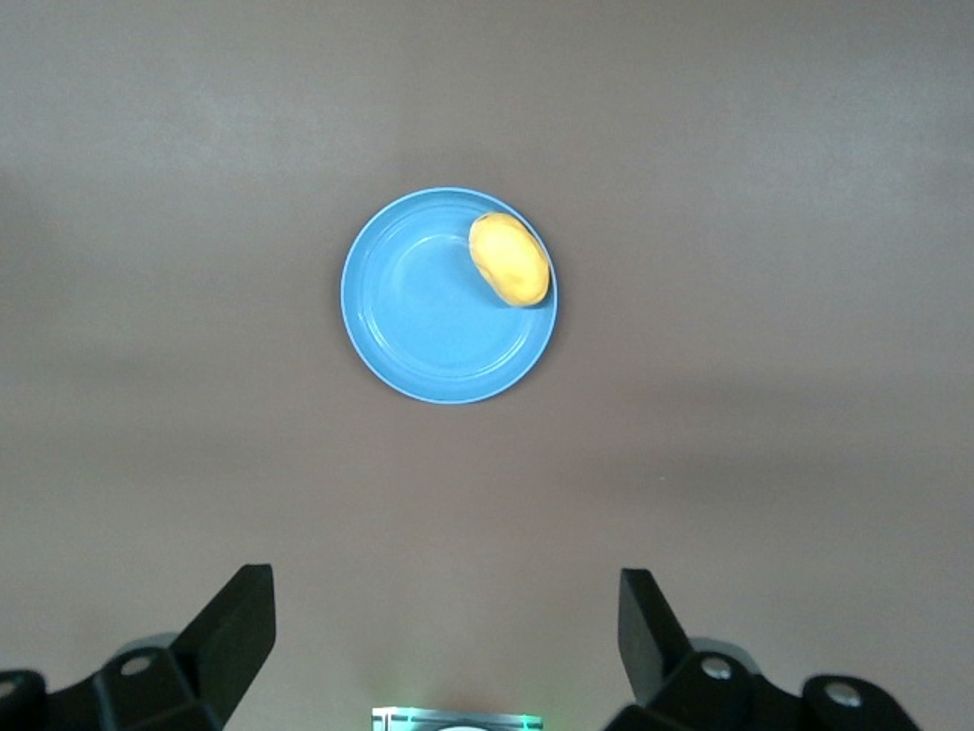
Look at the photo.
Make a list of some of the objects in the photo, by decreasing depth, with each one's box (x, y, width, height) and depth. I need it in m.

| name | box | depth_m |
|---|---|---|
| blue plate | [341, 187, 216, 217] | 0.564 |
| yellow mango | [469, 212, 80, 94] | 0.499 |

